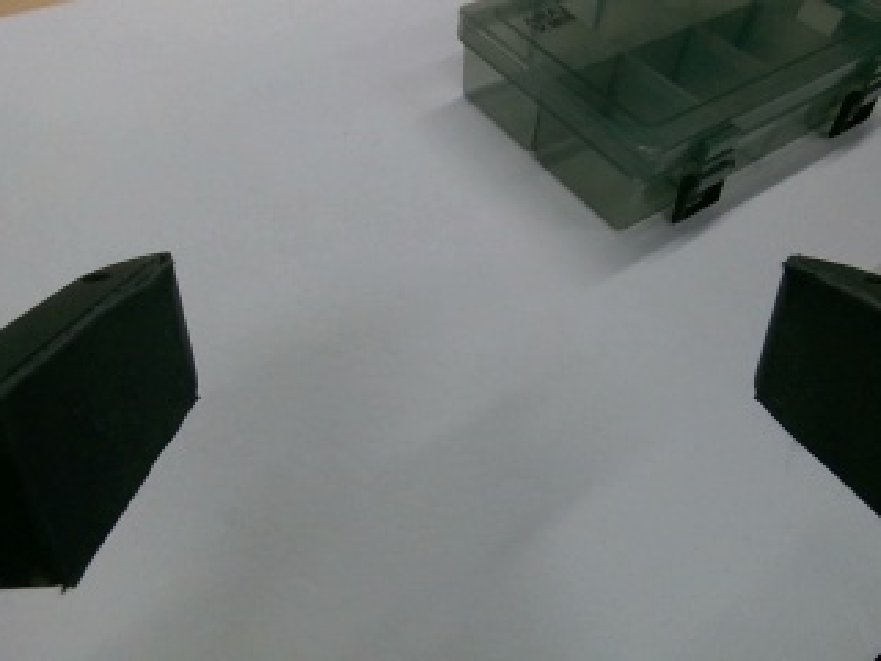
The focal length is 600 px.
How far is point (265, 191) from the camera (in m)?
0.28
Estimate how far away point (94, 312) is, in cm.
7.3
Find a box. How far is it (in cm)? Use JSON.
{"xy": [648, 92], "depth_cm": 27.0}
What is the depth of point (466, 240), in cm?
26.4
